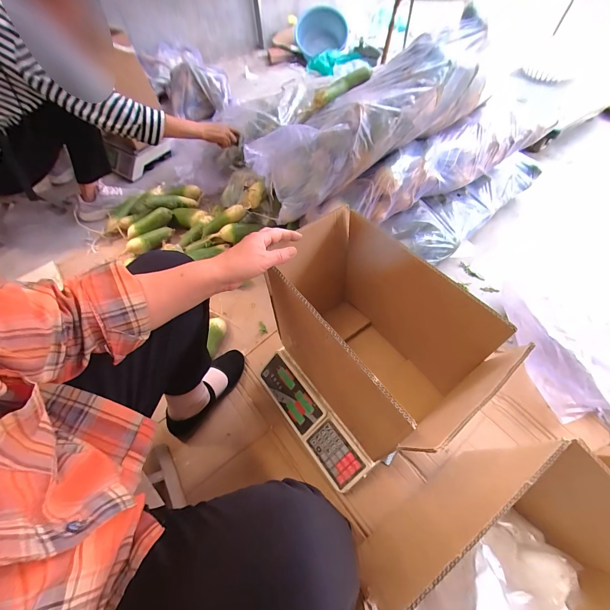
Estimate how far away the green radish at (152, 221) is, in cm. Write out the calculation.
Opposite edges: (127, 230), (172, 213)
Real size ≈ 17.2 cm
Size in the image = √((172 - 127)² + (230 - 213)²) = 48 px
Focal length ≈ 300 px
Distance from the camera = focal length × real size / size in the image = 300 × 17.2 / 48 = 107.5 cm
